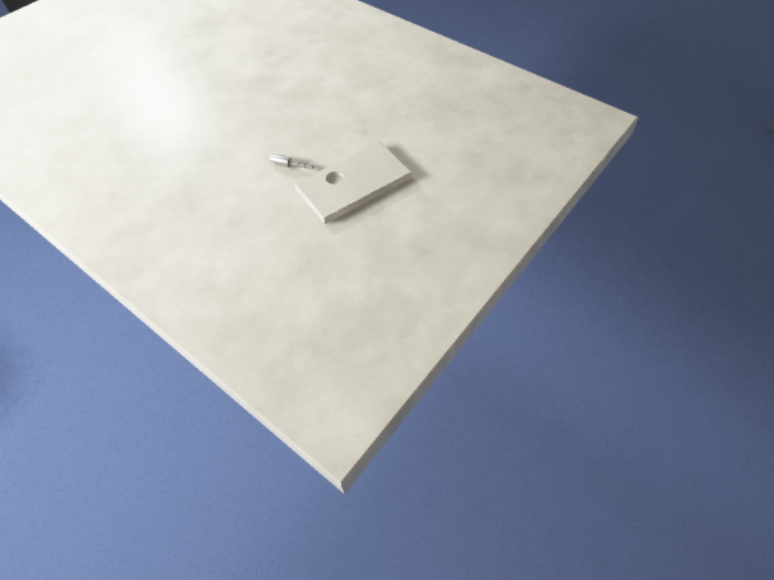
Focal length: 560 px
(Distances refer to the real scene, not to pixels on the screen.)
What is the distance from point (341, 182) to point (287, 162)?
approx. 0.076 m

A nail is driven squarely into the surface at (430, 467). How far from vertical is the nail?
approx. 0°

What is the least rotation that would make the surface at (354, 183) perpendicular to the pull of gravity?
approx. 0°

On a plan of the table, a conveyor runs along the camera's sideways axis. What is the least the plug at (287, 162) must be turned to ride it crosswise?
approx. 67°

